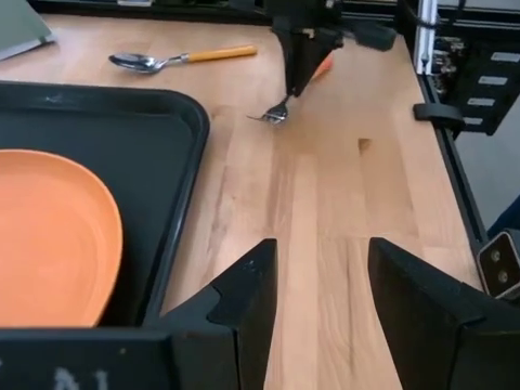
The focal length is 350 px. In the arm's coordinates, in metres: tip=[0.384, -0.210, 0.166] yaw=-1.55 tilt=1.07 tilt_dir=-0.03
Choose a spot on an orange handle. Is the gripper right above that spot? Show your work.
Orange handle: pixel (244, 50)
Where the gripper would land: (287, 387)
Gap right in the image ≈ -0.064 m
Gap up in the image ≈ 0.408 m
Image right, in the arm's axes = (cos(yaw), sin(yaw)) = (cos(-1.55), sin(-1.55)) = (0.021, -1.000)
Image up, in the arm's axes = (-sin(yaw), cos(yaw)) = (1.000, 0.021)
Move = gap right · image right + gap up · image up = -0.064 · (0.021, -1.000) + 0.408 · (1.000, 0.021) = (0.407, 0.073) m
New position = tip + move = (0.384, -0.210) + (0.407, 0.073) = (0.791, -0.137) m
Distance to move = √(0.407² + 0.073²) = 0.413 m
Lined up (within 0.02 m)? 0.413 ≥ 0.02, so no
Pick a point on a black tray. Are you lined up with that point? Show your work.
Black tray: pixel (131, 131)
Where the gripper would land: (287, 387)
Gap right in the image ≈ -0.171 m
Gap up in the image ≈ 0.246 m
Image right, in the arm's axes = (cos(yaw), sin(yaw)) = (cos(-1.55), sin(-1.55)) = (0.021, -1.000)
Image up, in the arm's axes = (-sin(yaw), cos(yaw)) = (1.000, 0.021)
Move = gap right · image right + gap up · image up = -0.171 · (0.021, -1.000) + 0.246 · (1.000, 0.021) = (0.242, 0.176) m
New position = tip + move = (0.384, -0.210) + (0.242, 0.176) = (0.626, -0.034) m
Distance to move = √(0.242² + 0.176²) = 0.299 m
Lined up (within 0.02 m)? 0.299 ≥ 0.02, so no
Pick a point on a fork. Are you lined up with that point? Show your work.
Fork: pixel (275, 114)
Where the gripper would land: (287, 387)
Gap right in the image ≈ -0.016 m
Gap up in the image ≈ 0.280 m
Image right, in the arm's axes = (cos(yaw), sin(yaw)) = (cos(-1.55), sin(-1.55)) = (0.021, -1.000)
Image up, in the arm's axes = (-sin(yaw), cos(yaw)) = (1.000, 0.021)
Move = gap right · image right + gap up · image up = -0.016 · (0.021, -1.000) + 0.280 · (1.000, 0.021) = (0.280, 0.022) m
New position = tip + move = (0.384, -0.210) + (0.280, 0.022) = (0.664, -0.188) m
Distance to move = √(0.280² + 0.022²) = 0.281 m
Lined up (within 0.02 m)? 0.281 ≥ 0.02, so no
